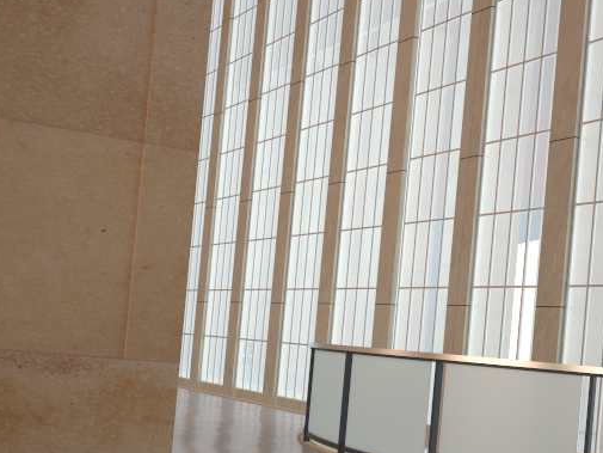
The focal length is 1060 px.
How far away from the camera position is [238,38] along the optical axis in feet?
130

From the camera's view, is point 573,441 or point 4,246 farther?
point 573,441

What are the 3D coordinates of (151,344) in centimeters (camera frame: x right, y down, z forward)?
(-144, 114, 1018)

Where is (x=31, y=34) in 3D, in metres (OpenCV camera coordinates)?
(-2.42, -1.72, 9.90)

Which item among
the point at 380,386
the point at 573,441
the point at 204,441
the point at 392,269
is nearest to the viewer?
the point at 573,441

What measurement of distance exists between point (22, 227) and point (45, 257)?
34 cm

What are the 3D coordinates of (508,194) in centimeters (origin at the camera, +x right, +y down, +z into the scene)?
(464, -72, 2363)

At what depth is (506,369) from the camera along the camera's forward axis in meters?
13.4

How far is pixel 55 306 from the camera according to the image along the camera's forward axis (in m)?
9.83

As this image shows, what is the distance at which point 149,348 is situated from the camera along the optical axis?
1017 centimetres

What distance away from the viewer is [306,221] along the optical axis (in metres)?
32.6

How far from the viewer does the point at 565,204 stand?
70.8 ft

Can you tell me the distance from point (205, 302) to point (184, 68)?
94.8ft

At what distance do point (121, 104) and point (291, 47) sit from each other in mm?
25422

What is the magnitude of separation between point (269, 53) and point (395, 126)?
9823 millimetres

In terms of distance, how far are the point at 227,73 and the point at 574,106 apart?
66.3 ft

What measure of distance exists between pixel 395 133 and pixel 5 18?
19046mm

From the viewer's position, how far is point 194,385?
38833 millimetres

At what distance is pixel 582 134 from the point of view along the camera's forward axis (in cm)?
2165

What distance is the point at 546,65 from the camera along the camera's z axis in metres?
23.1

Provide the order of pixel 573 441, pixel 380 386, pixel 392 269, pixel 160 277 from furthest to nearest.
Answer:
pixel 392 269, pixel 380 386, pixel 573 441, pixel 160 277

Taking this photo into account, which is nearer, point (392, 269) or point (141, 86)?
point (141, 86)

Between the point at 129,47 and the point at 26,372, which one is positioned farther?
the point at 129,47
